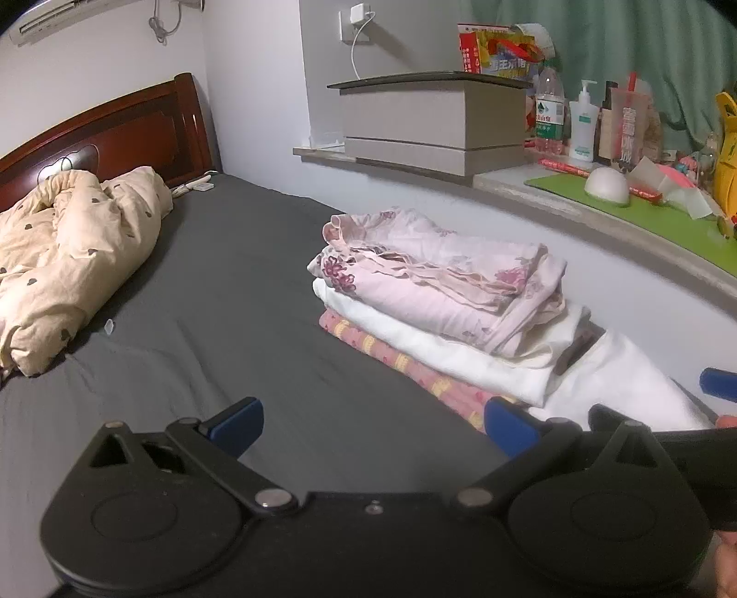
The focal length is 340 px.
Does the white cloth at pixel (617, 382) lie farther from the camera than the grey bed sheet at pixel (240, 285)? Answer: No
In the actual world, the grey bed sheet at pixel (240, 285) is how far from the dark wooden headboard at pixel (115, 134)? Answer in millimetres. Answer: 1418
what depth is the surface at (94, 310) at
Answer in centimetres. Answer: 49.0
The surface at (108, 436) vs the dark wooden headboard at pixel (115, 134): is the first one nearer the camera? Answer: Yes
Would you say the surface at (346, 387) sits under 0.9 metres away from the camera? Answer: Yes
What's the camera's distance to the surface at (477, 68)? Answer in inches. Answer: 26.1
